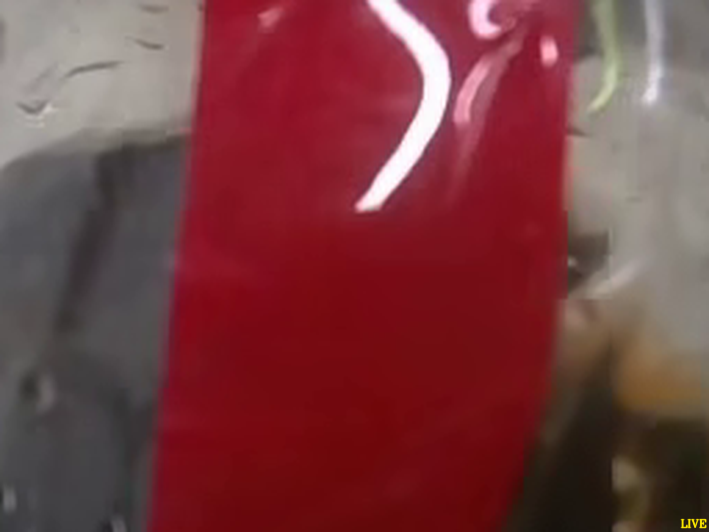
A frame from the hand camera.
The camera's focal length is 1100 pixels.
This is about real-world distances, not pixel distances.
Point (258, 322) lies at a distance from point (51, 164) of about 4 centimeters.
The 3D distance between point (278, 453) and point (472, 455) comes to 2 centimeters.
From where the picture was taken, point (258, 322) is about 10 centimeters away.
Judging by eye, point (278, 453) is 9 centimeters from the camera.
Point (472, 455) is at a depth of 10 centimeters.
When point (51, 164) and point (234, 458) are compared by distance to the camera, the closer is point (234, 458).
